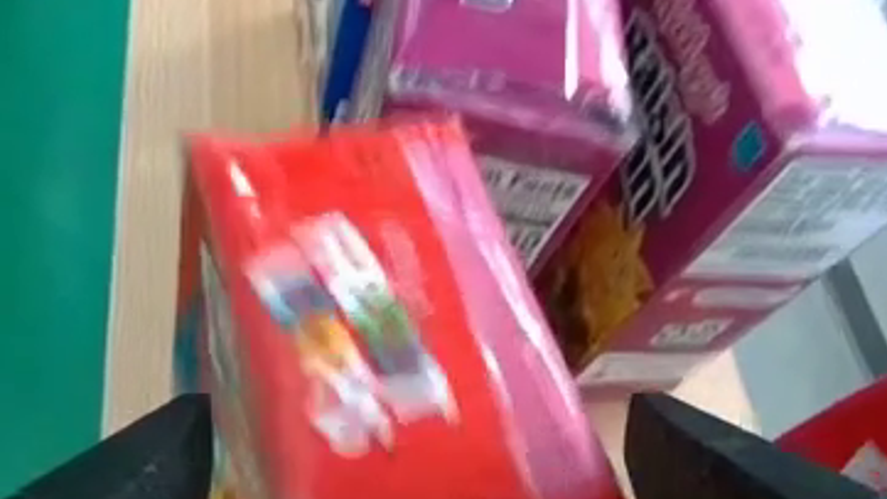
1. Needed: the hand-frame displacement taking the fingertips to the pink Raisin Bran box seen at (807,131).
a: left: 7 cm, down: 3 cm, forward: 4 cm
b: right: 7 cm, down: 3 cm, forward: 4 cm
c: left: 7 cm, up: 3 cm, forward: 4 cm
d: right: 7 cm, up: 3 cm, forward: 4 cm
d
